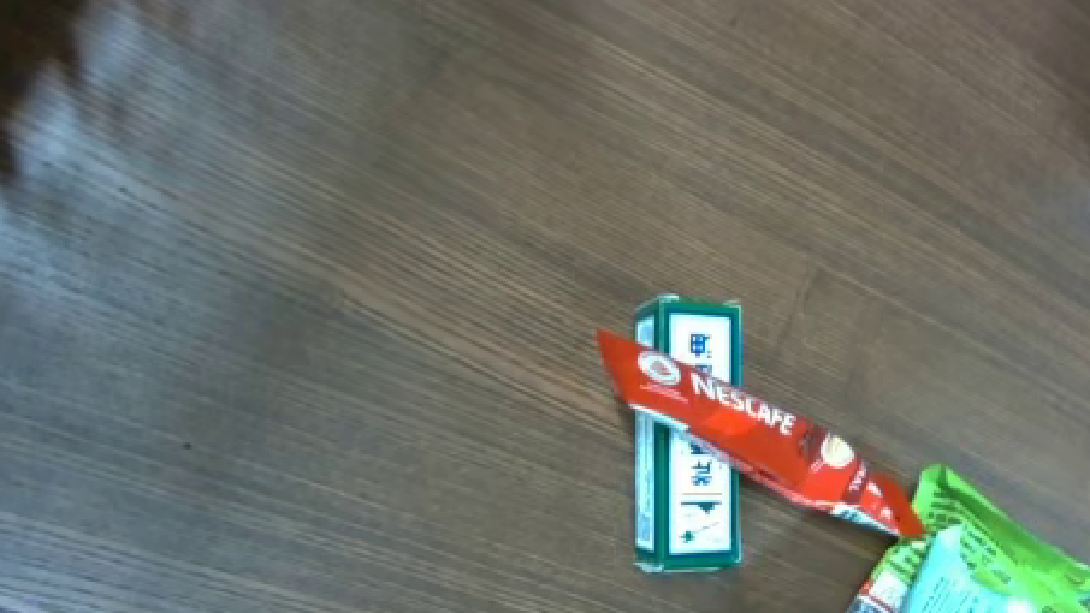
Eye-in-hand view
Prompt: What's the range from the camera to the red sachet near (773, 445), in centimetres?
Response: The camera is 28.2cm from the red sachet near (773, 445).

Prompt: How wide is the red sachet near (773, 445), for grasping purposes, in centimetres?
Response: 2.5cm or so.

